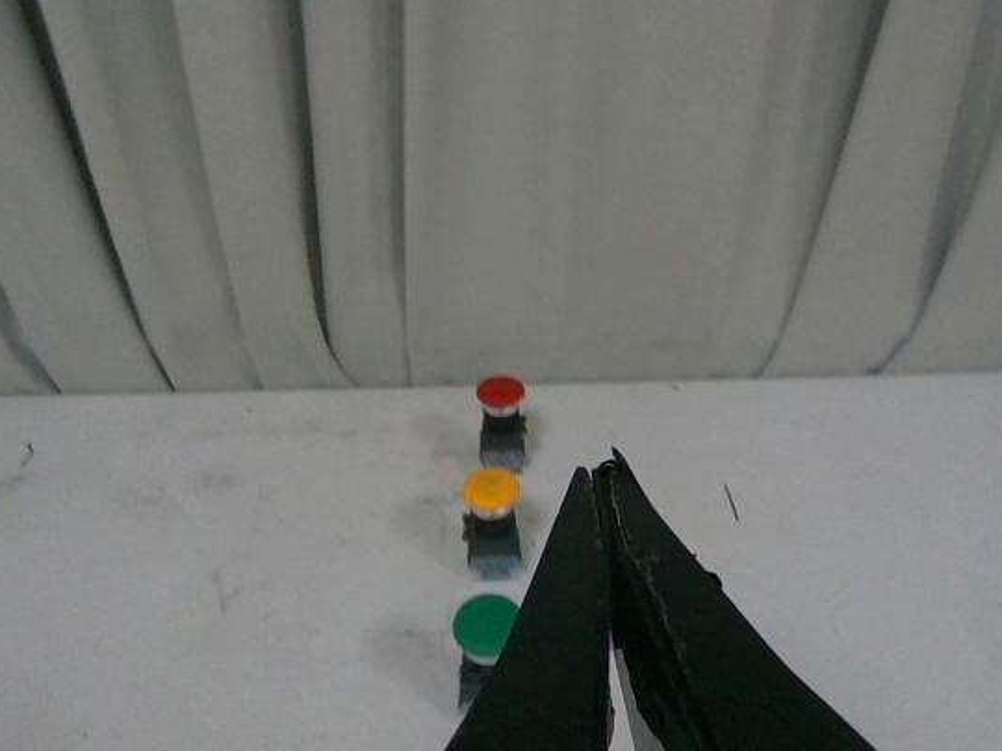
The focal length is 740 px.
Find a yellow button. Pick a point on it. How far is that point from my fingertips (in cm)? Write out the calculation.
Where the fingertips would meet: at (568, 480), depth ~ 10.0 cm
Yellow button: at (490, 490), depth ~ 47.5 cm
Forward = object depth - fingertip depth = 47.5 - 10.0 = 37.5 cm
Right of the fingertips ~ -2.0 cm
Down from the fingertips ~ 9.0 cm
Total distance = sqrt(forward**2 + right**2 + down**2) = sqrt(37.5**2 + (-2.0)**2 + 9.0**2) = 38.6 cm
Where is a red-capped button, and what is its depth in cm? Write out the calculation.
Position in the image: (501, 390)
Edges: (477, 392), (524, 392)
Span in pixels = 524 - 477 = 47 px
Physical span ~ 3.6 cm
Distance from the camera = focal length * physical span / span in pixels = 740 * 3.6 / 47 = 56.7 cm
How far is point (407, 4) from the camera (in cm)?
49.7
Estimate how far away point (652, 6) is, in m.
0.50
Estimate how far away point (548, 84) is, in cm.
53.6
